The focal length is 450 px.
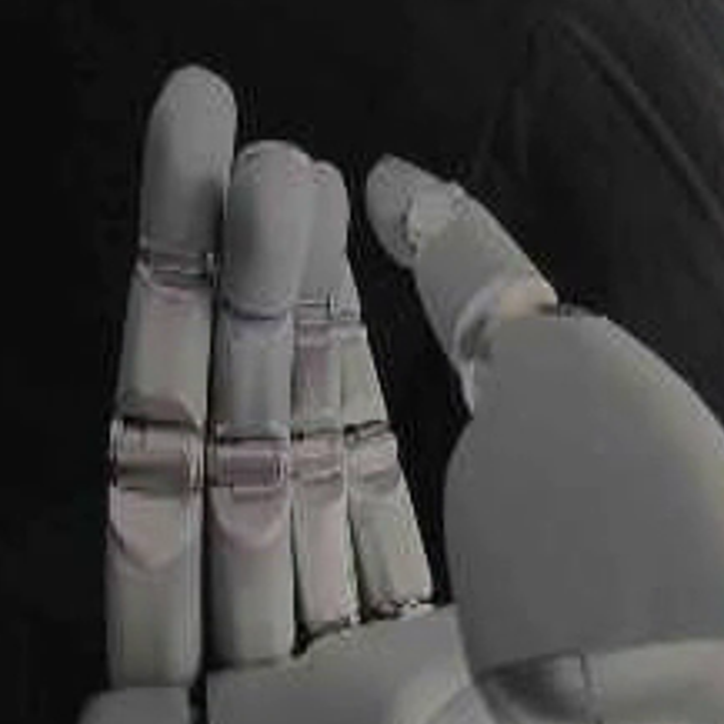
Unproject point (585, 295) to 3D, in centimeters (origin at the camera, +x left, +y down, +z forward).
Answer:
(-43.1, -10.5, 79.9)

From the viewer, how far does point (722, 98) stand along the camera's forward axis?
1.124m

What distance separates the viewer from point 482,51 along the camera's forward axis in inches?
29.79

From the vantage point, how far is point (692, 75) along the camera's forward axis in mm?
1054

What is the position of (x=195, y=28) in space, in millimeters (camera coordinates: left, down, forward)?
(255, -384, 574)

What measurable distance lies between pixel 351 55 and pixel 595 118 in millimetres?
571

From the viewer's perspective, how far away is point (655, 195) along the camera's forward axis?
91.4 centimetres

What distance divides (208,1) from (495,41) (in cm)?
53.2

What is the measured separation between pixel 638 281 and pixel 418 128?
1.854ft

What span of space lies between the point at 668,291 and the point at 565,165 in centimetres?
37.7

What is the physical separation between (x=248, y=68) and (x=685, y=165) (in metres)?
1.118

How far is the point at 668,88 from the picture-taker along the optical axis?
0.991 meters

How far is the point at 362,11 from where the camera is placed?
67.4cm

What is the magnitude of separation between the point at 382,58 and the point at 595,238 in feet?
1.668

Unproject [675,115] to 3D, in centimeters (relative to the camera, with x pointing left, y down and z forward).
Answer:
(-86.0, -56.4, 98.7)

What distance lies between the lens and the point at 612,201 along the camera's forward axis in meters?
0.852

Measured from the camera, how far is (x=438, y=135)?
2.333ft

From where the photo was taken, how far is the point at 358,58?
2.189 ft
